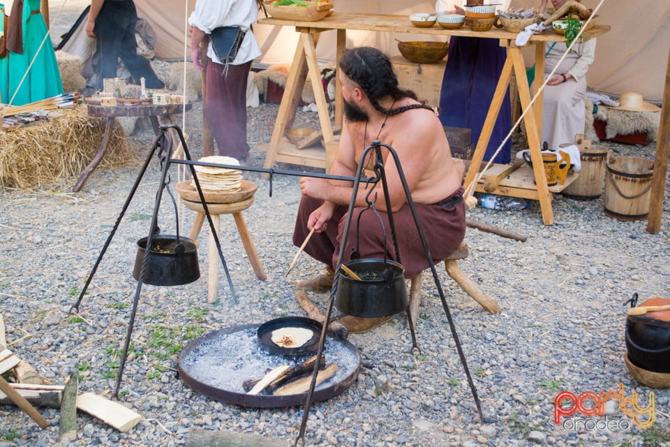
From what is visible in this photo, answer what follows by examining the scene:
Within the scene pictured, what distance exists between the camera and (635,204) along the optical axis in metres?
5.51

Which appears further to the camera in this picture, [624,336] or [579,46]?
[579,46]

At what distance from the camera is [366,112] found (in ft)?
11.5

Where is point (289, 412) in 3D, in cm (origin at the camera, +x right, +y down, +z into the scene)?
(-20, 82, 289)

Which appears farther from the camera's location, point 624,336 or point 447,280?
point 447,280

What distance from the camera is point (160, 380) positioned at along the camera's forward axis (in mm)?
3102

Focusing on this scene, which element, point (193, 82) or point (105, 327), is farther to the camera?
point (193, 82)

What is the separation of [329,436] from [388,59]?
1.88 meters

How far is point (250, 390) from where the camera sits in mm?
2908

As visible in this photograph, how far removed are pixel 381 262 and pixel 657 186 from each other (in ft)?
10.7

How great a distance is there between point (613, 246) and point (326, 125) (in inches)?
104

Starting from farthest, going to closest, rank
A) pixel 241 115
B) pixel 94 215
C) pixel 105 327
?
pixel 241 115 > pixel 94 215 > pixel 105 327

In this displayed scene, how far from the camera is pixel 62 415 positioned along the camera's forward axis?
2701 mm

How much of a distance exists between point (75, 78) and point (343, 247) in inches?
274

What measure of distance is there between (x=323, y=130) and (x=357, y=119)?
257 cm

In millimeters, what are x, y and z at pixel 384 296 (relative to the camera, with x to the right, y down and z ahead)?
(202, 295, 2680)

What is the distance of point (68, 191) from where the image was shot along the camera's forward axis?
6039 mm

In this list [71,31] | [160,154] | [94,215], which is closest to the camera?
[160,154]

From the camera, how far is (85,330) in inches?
140

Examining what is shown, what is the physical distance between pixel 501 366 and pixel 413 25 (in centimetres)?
309

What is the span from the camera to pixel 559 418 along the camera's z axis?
114 inches

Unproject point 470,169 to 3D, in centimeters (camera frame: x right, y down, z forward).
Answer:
(115, -46, 562)

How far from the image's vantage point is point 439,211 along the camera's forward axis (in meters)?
3.58
